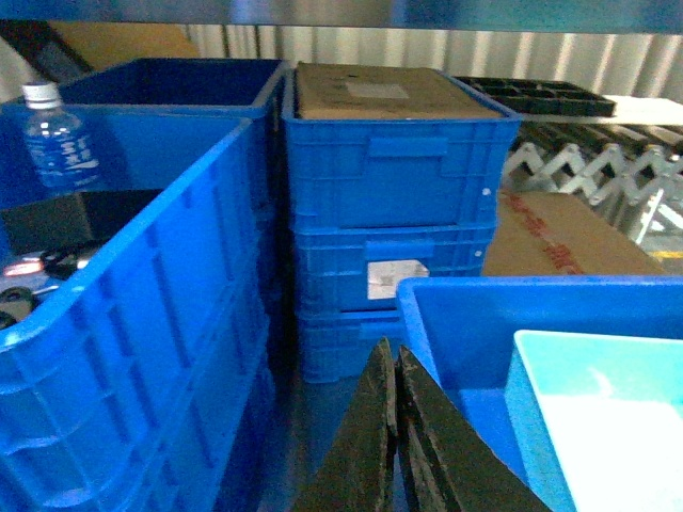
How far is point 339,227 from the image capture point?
62.3cm

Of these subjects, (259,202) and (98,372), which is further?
(259,202)

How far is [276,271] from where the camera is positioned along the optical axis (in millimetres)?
731

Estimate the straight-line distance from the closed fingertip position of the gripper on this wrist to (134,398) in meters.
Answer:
0.26

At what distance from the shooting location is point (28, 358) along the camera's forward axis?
0.20 meters

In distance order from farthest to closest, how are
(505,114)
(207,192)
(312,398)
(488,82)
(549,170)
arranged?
1. (488,82)
2. (549,170)
3. (312,398)
4. (505,114)
5. (207,192)

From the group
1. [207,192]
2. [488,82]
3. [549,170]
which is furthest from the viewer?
[488,82]

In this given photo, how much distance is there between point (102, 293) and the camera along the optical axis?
0.25 meters

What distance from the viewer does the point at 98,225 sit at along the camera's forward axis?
398 millimetres

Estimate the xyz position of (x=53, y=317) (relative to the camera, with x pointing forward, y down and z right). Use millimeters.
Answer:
(213, 25, -146)

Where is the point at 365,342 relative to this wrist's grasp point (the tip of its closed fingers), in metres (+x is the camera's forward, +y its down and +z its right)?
(0.635, 0.107, 0.020)

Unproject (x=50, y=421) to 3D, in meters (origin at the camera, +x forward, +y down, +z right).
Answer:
(0.224, 0.081, -0.155)

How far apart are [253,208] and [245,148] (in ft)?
0.35

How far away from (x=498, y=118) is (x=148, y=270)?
476mm

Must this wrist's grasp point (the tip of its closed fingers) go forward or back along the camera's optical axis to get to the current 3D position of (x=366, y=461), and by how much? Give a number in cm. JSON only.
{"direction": "back", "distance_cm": 3.3}

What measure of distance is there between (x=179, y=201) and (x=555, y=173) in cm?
104.4

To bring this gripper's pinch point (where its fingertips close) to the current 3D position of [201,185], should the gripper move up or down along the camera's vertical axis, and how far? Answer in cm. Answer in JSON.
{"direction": "up", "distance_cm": 9.6}

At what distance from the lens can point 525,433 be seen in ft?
1.52

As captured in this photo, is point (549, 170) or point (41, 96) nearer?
point (41, 96)

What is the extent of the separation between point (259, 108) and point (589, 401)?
56.8 cm

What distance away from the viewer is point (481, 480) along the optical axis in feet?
0.21

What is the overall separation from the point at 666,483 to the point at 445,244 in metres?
0.38

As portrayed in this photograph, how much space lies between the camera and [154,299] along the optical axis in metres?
0.32

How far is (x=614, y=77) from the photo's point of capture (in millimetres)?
1545

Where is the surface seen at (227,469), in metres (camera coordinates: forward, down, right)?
(0.494, 0.234, -0.138)

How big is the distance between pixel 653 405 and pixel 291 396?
530mm

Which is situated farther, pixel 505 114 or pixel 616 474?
pixel 505 114
